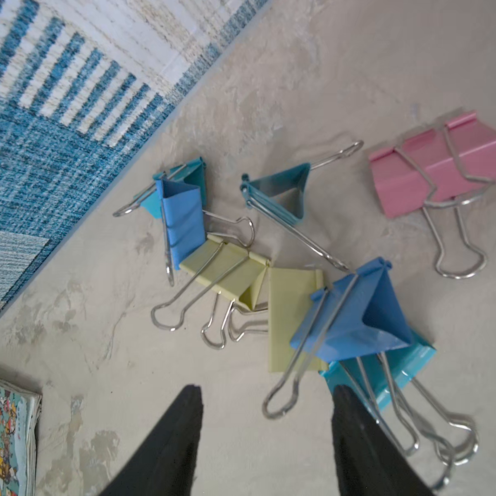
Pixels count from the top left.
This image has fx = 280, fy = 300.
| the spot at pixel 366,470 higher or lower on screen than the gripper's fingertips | lower |
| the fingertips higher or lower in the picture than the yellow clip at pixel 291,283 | lower |
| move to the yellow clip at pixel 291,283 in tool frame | right by 1 centimeter; up by 0 centimeters; forward by 7 centimeters |
